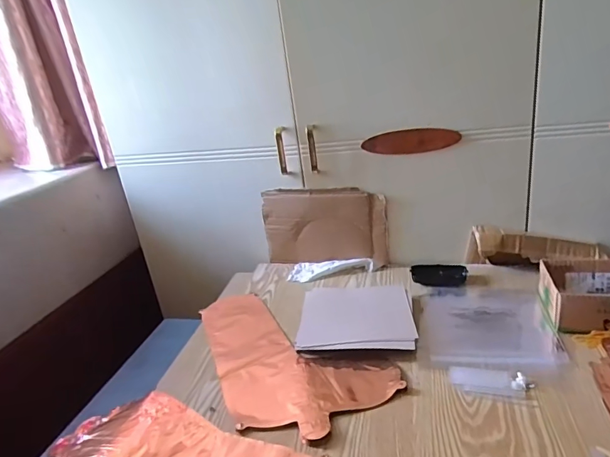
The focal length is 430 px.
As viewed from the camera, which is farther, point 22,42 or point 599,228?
point 22,42

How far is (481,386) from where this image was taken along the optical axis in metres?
0.598

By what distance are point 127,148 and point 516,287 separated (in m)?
0.967

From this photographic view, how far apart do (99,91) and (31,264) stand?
455 millimetres

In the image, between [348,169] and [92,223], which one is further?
[92,223]

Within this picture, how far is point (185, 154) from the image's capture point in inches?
47.26

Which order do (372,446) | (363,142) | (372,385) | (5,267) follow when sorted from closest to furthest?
1. (372,446)
2. (372,385)
3. (363,142)
4. (5,267)

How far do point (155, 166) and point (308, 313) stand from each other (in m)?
0.634

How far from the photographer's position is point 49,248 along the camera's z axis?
114.0cm

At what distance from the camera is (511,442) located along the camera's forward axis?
51.9cm

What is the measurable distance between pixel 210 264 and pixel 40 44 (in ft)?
2.483

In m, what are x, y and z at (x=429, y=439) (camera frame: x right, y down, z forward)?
(0.158, 0.267, 0.541)

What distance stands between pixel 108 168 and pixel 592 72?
1.178 meters

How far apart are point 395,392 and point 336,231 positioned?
17.86 inches

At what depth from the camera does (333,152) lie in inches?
36.13

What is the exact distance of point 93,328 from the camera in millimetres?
1245

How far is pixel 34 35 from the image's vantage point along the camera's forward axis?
119.9 centimetres

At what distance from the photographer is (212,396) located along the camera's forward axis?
66.9 cm

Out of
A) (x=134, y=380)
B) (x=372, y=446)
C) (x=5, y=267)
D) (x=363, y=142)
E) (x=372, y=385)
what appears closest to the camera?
(x=372, y=446)

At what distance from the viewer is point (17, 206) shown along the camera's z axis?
42.63 inches

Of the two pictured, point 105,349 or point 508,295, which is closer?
point 508,295

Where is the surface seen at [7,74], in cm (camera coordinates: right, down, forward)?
(-82.6, -42.8, 125.0)

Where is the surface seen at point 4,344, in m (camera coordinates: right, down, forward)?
(-0.667, 0.258, 1.000)
